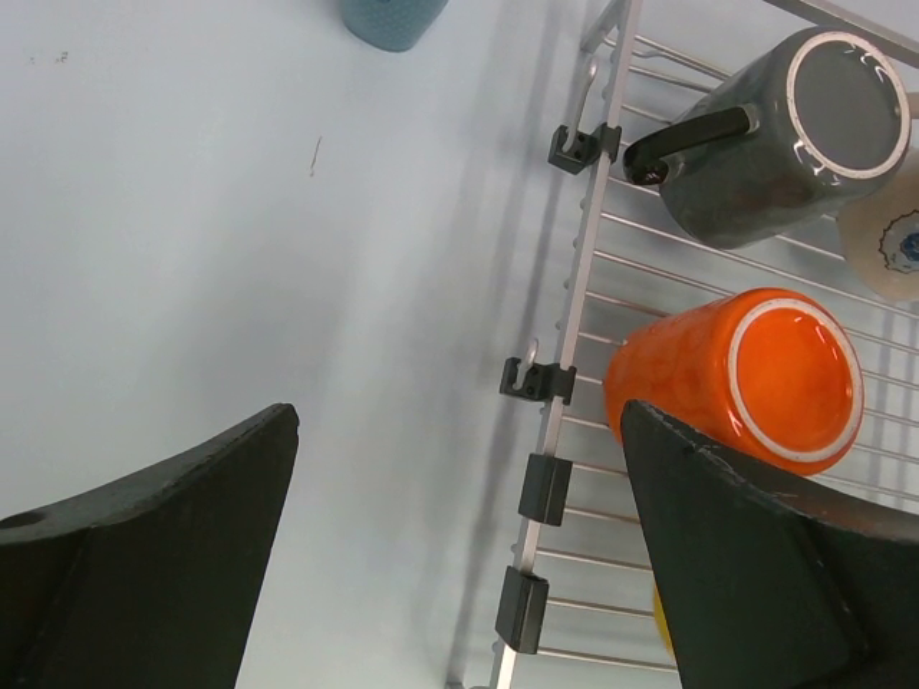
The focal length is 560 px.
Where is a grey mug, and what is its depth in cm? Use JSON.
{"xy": [801, 135], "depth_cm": 24.7}
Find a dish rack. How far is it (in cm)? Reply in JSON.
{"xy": [642, 272], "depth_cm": 36.7}
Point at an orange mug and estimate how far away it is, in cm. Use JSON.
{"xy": [754, 366], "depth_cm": 23.4}
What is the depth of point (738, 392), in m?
0.23
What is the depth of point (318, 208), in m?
0.32
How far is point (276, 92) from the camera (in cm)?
32.2
